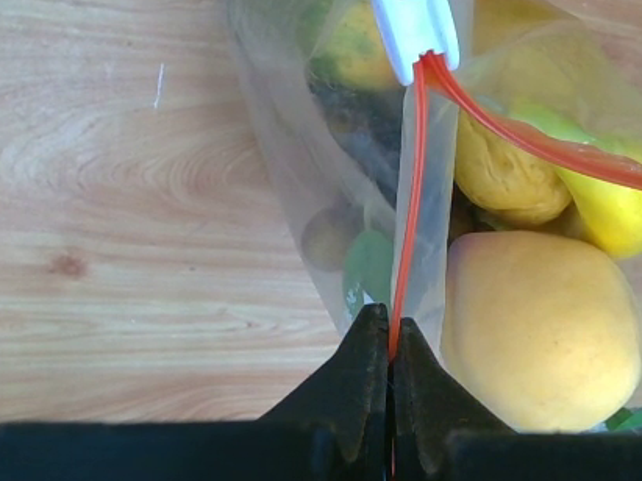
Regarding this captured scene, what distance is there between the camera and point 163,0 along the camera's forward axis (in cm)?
29.4

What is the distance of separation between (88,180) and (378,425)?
0.876ft

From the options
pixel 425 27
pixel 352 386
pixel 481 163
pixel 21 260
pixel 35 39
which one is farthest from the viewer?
pixel 21 260

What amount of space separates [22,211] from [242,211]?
0.348 feet

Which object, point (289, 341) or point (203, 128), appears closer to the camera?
point (203, 128)

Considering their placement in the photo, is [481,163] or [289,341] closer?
[481,163]

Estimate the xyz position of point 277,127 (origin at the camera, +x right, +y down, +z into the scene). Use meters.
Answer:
(-0.021, -0.056, 0.306)

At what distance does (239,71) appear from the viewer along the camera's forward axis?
311mm

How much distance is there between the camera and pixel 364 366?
0.346 ft

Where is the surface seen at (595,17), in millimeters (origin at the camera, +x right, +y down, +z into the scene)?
(159, -130, 339)

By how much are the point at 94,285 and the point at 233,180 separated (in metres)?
0.092

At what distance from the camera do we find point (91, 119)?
30.6cm

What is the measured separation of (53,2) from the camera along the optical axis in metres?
0.285

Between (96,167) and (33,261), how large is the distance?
0.059 meters

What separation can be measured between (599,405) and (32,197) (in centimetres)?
27.3

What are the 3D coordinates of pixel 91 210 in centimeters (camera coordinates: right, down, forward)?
(-11.5, -1.5, 32.2)

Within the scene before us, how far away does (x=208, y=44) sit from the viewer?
0.304m

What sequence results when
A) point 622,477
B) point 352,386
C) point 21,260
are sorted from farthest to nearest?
point 21,260 > point 352,386 > point 622,477

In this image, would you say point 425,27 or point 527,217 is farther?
point 527,217

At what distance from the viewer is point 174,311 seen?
13.84 inches

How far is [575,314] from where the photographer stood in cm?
19.4

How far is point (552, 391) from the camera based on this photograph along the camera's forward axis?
192 mm

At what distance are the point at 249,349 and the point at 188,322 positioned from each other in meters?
0.040
